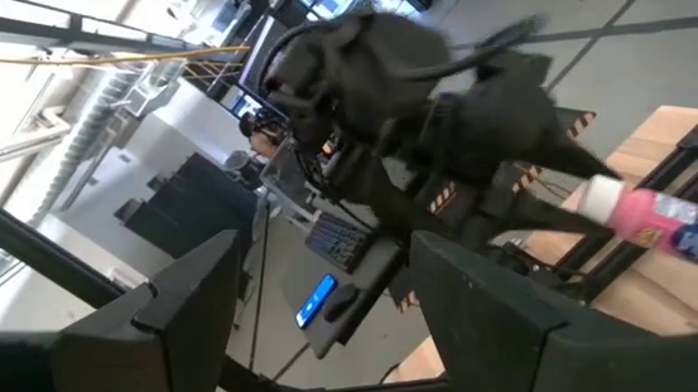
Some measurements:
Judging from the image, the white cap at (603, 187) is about 3 cm long.
